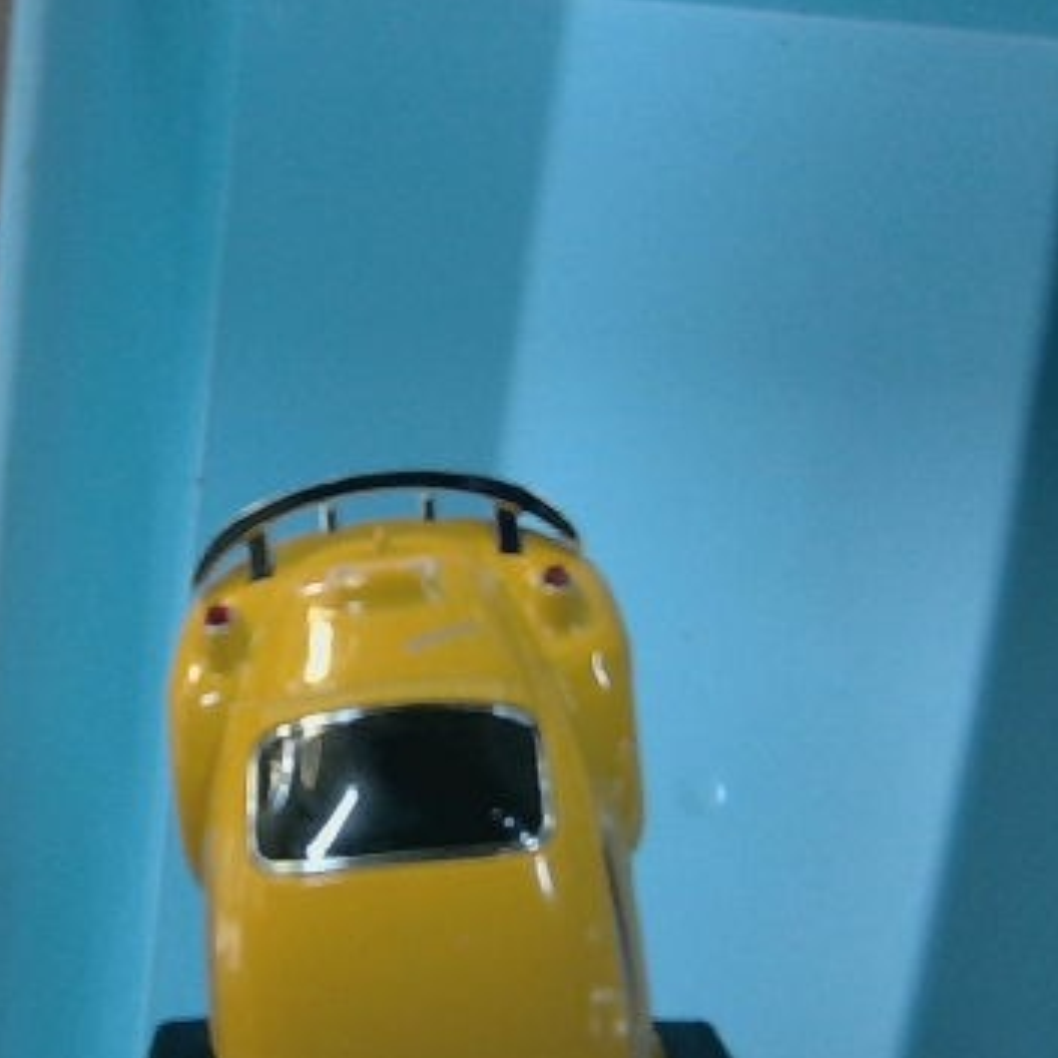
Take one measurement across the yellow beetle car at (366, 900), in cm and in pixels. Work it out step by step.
True size ≈ 3.9 cm
Edges: (209, 909), (629, 887)
Apparent size = sqrt((629 - 209)^2 + (909 - 887)^2) = 421 px
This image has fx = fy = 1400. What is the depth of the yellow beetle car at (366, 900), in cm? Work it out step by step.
Depth = focal length * true size / apparent size = 1400 * 3.9 / 421 = 13.0 cm
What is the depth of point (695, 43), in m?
0.263
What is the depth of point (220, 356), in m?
0.279
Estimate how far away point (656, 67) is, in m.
0.264
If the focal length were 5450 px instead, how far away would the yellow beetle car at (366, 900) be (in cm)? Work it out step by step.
Depth = focal length * true size / apparent size = 5450 * 3.9 / 421 = 50.5 cm
